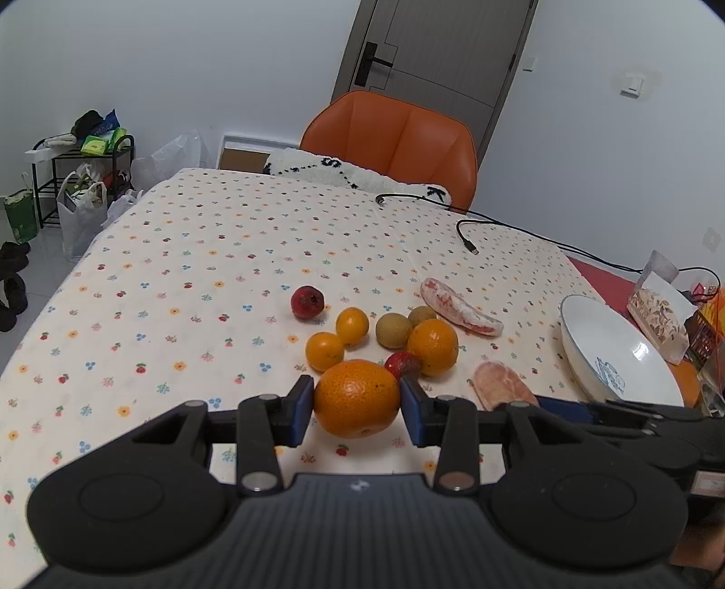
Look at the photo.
(1) So how much further back is the spot at pixel (481, 199) than the spot at pixel (496, 229), then? Tell me briefly.
Solution: The spot at pixel (481, 199) is farther by 110.7 cm.
(2) depth check: the spot at pixel (480, 165) beyond the spot at pixel (366, 305)? Reply YES or NO.
Solution: YES
(3) What's the distance to the spot at pixel (383, 112) from the camera position? Tell me briefly.
Solution: It's roughly 82.6 cm from the lens.
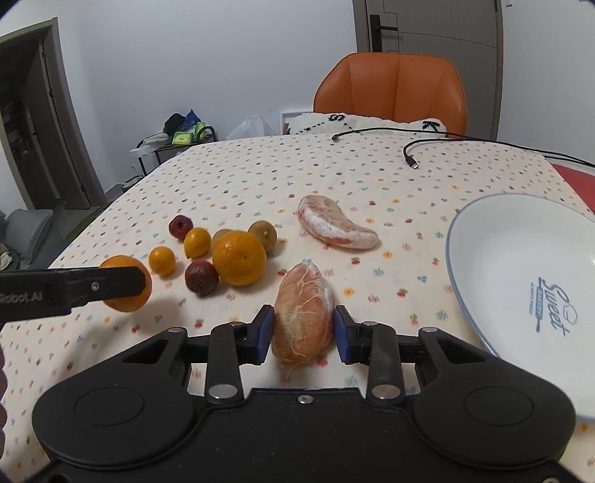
(4) So how much further back is the spot at pixel (159, 56) than the spot at pixel (413, 240), then? Tell me briefly.
Solution: The spot at pixel (159, 56) is farther by 120.9 cm.
(5) depth check: the spot at pixel (264, 201) beyond the spot at pixel (375, 291)? Reply YES or NO.
Solution: YES
(6) What's the distance to the spot at pixel (406, 303) from the camera position? Tell me briefly.
Solution: It's roughly 17.3 cm from the lens.
